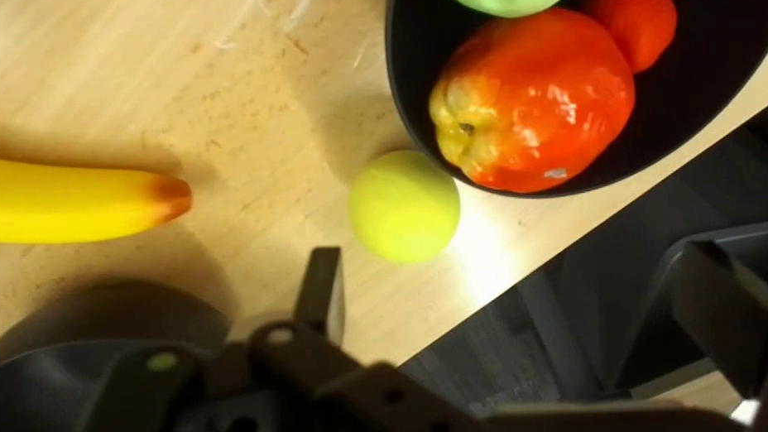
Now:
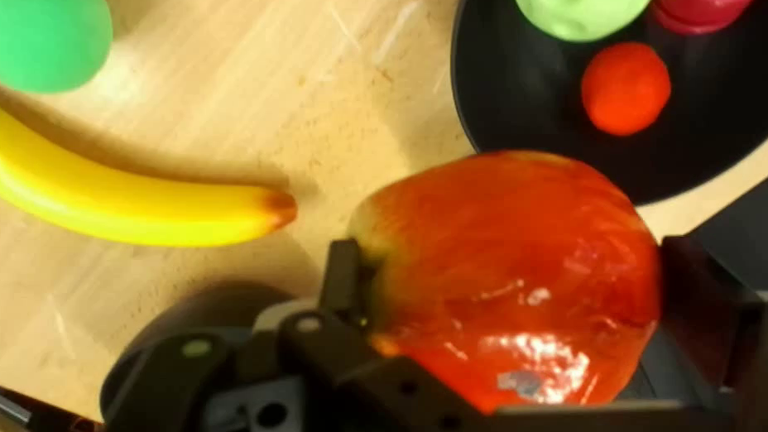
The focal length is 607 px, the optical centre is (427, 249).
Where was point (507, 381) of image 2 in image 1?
out of view
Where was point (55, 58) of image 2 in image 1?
out of view
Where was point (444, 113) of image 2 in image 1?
[366, 91]
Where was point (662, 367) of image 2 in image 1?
[558, 338]
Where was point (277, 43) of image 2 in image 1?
[165, 0]
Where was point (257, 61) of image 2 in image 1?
[139, 21]
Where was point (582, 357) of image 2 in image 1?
hidden
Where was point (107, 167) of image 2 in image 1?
out of view
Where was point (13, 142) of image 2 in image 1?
out of view
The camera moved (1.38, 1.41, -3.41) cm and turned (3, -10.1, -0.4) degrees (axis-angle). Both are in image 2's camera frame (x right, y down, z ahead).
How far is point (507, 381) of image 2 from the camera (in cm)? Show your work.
Match in image 1: out of view, so can't triangulate
Depth by eye ~ 13.3 cm
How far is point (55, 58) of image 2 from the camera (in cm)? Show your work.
Match in image 1: out of view, so can't triangulate
Depth by eye ~ 25.6 cm
